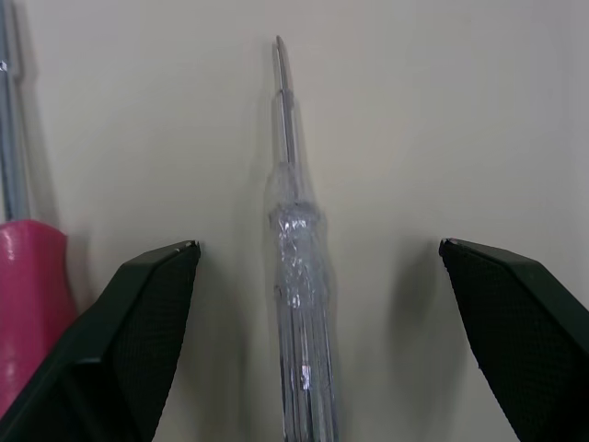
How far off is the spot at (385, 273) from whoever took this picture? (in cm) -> It's about 10.4 cm away.
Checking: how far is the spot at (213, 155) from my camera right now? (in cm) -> 11.0 cm from the camera.
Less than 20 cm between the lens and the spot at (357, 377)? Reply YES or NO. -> YES.
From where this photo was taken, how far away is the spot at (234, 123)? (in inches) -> About 4.4 in.
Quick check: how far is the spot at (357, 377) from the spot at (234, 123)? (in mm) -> Approximately 82 mm.
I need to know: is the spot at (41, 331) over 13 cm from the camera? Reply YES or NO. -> NO.
